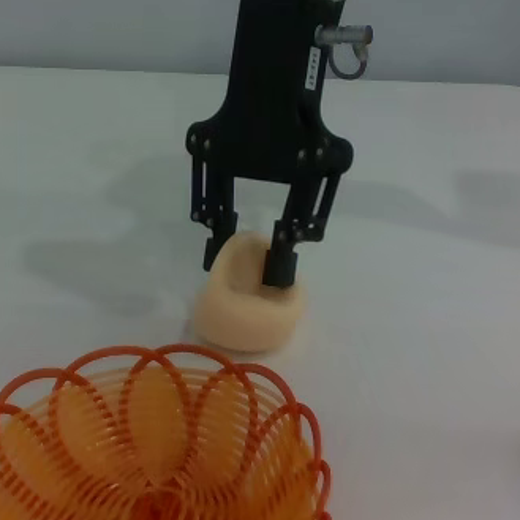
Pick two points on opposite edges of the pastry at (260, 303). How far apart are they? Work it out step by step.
Physical size ≈ 5.0 cm
Edge pixels: (209, 275), (296, 323)
Apparent size = sqrt((296 - 209)^2 + (323 - 275)^2) = 99 px
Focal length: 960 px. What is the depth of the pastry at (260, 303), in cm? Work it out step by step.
Depth = focal length * physical size / apparent size = 960 * 5.0 / 99 = 48.5 cm
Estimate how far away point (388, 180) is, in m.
0.697
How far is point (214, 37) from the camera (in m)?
0.913
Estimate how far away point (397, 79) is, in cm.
91.8
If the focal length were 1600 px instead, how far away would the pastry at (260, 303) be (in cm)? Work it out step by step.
Depth = focal length * physical size / apparent size = 1600 * 5.0 / 99 = 80.8 cm
